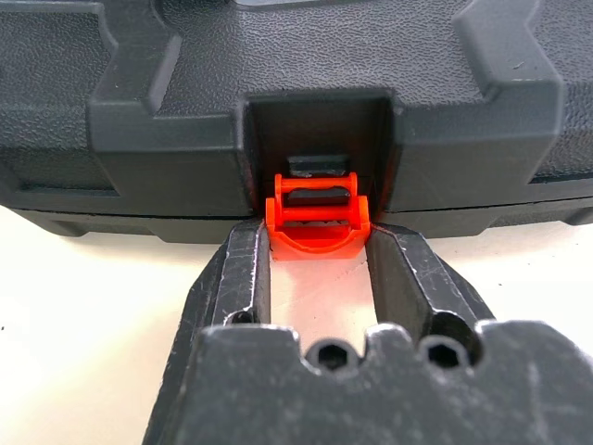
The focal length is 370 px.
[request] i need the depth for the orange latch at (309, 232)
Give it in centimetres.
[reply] 10.6
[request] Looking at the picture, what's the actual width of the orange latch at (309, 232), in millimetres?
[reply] 27
